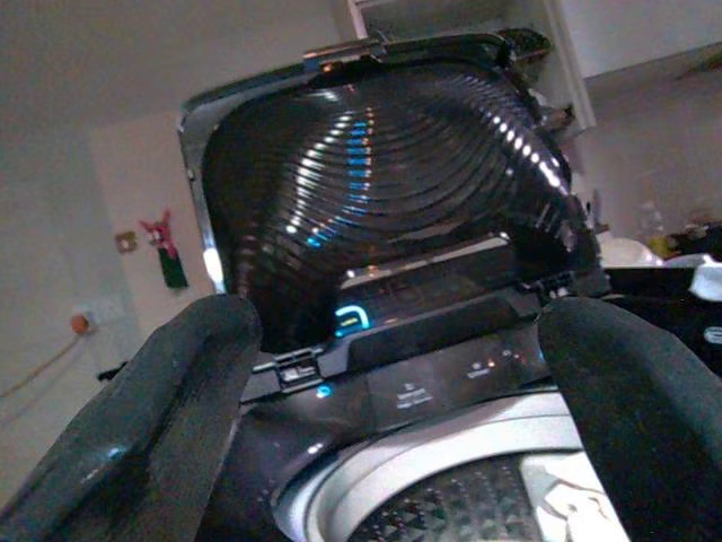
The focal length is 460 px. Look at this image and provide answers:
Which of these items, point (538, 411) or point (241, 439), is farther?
point (538, 411)

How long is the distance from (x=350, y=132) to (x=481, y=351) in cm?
29.8

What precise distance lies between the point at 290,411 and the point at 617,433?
0.460 m

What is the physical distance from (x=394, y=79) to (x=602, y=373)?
0.544 m

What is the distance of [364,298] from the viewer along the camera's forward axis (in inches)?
20.69

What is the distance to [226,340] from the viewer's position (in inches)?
3.25

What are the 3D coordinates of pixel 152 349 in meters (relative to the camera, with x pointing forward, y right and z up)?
(0.071, -0.033, -0.012)

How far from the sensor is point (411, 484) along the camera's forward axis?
52.5cm

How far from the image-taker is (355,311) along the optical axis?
0.523m

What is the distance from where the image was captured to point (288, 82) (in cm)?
56.0

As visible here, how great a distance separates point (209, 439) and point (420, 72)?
571 millimetres

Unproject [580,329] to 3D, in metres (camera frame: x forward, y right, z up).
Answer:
(0.088, 0.041, -0.011)

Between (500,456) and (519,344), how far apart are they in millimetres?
143

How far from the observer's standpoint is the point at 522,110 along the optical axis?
56.9 centimetres

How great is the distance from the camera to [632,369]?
0.236 feet

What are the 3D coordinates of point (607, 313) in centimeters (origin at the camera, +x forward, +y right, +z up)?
(8.5, 4.5, -0.8)

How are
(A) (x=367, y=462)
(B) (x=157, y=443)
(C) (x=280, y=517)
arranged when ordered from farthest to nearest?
(A) (x=367, y=462) > (C) (x=280, y=517) > (B) (x=157, y=443)

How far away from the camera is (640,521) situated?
0.072 meters

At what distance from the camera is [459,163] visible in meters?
0.541

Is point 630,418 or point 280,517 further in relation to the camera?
point 280,517

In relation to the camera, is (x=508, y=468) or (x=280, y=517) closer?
(x=280, y=517)

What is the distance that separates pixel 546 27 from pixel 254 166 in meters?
0.970

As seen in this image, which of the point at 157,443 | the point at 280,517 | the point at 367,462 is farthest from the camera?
the point at 367,462
